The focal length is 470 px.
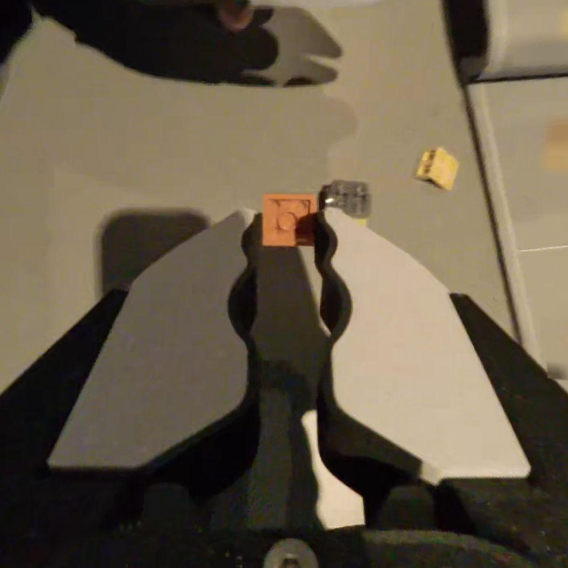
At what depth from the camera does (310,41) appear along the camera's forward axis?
22.6cm

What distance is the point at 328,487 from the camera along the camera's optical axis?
202mm

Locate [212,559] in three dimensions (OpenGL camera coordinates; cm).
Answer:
(-0.8, -2.9, -5.3)

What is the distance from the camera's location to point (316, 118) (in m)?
0.221

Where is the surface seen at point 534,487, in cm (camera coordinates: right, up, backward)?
(3.3, -2.7, -6.4)

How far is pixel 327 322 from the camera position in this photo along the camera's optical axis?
4.22 inches

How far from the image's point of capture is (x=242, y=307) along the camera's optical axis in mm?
99

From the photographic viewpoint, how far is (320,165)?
0.717 ft

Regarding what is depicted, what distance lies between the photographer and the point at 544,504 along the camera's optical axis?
0.204 ft

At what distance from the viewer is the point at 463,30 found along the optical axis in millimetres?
234

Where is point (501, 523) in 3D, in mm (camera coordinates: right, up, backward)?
(27, -29, -60)

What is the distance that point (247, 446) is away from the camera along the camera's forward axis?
78 mm
